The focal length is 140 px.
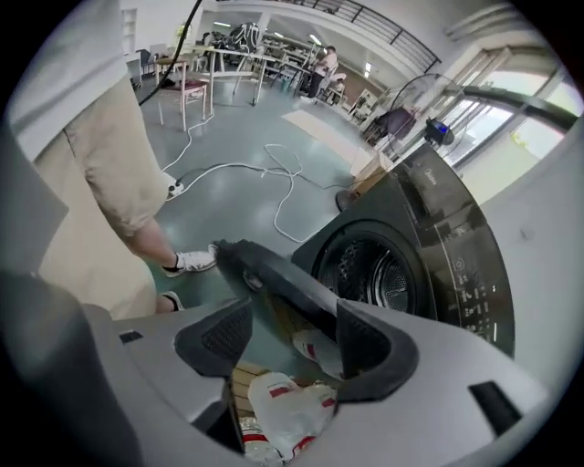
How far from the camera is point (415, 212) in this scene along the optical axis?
0.244 metres

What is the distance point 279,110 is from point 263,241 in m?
2.451

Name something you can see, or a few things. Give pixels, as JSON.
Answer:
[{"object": "door", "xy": [274, 278]}]

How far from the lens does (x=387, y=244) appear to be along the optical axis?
31.4 centimetres

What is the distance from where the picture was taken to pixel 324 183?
1389 mm

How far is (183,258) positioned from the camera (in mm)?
526

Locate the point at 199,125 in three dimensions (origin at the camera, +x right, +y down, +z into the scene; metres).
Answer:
(-1.014, -1.139, 1.081)

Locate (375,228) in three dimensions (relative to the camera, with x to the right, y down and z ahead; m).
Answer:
(0.231, -0.009, 0.358)

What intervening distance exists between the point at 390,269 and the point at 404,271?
19.90 inches

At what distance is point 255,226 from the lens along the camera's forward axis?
34.77 inches

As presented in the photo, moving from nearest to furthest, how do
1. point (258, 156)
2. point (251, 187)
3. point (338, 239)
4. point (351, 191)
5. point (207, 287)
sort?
1. point (338, 239)
2. point (207, 287)
3. point (251, 187)
4. point (258, 156)
5. point (351, 191)

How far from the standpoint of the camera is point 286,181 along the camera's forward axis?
1.172 m

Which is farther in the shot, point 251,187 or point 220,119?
point 220,119

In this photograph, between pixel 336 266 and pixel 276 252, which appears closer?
pixel 336 266

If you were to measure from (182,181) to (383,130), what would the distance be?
4.440 meters

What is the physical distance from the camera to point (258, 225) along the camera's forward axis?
89.5 centimetres

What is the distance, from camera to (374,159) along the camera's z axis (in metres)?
1.408

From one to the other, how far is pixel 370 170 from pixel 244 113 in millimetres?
1813
